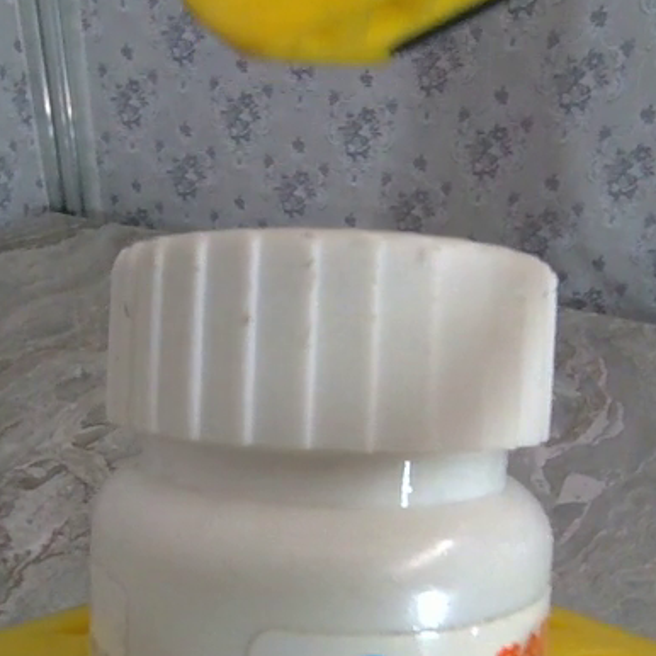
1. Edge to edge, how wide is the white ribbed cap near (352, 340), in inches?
Probably around 0.6 inches.
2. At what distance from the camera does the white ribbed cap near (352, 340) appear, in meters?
0.046 meters or so.
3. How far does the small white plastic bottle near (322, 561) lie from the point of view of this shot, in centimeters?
Depth: 4.8 centimeters.
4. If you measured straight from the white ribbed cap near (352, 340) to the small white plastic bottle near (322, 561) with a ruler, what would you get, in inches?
Just about 0.6 inches.
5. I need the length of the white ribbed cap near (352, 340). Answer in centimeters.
That's around 3.9 centimeters.
